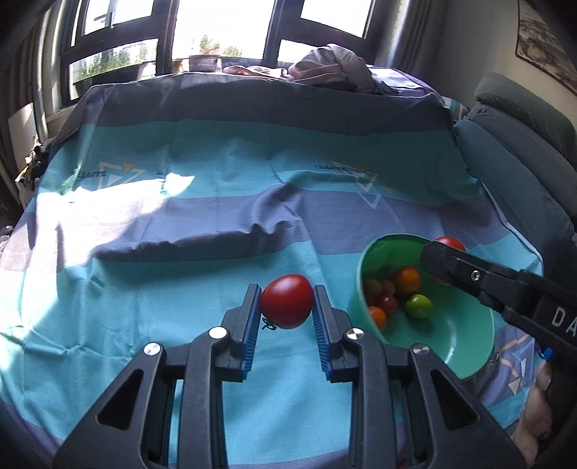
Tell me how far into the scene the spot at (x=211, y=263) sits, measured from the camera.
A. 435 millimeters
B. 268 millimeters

B.

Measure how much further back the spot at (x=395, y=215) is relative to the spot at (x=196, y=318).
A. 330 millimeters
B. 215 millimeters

B.

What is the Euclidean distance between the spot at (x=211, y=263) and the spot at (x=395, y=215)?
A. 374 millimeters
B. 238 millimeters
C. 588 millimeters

A.

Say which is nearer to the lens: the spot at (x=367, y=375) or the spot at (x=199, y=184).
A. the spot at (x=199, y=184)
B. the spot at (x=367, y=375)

B.

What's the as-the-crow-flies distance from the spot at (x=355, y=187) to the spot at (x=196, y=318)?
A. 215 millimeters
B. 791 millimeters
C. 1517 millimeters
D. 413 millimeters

D.

